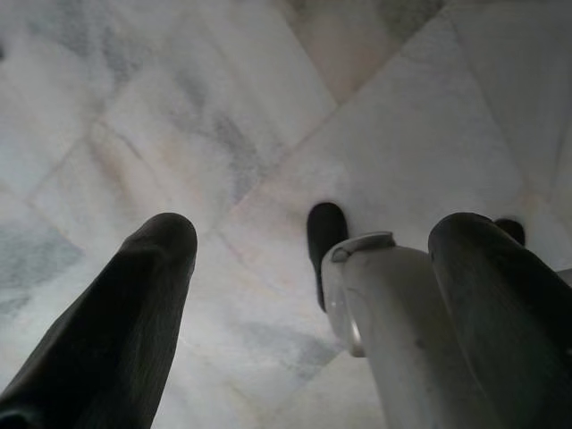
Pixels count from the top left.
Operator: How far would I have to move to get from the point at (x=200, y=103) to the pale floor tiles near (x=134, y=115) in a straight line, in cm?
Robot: They're about 11.6 centimeters apart.
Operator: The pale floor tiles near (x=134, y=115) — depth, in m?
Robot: Estimated at 0.609 meters.
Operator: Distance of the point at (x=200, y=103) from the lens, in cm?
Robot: The point at (x=200, y=103) sits about 60.4 centimeters away.
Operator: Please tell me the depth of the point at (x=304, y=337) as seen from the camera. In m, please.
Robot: I'd say 0.638 meters.
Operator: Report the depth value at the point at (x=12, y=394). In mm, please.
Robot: It's about 65 millimeters away.
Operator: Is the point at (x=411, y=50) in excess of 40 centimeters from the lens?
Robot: Yes.
